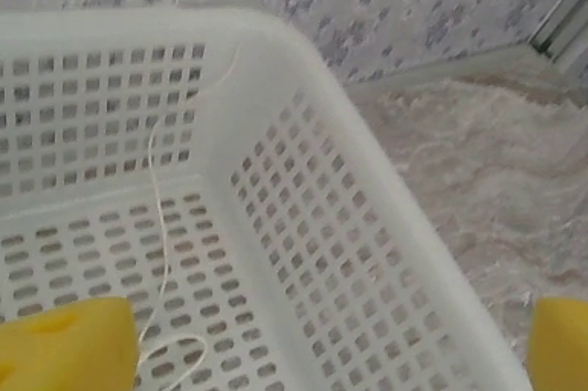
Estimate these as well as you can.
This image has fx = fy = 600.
| fingertip distance (the white basket @ 333,182) (mm) | 196 |
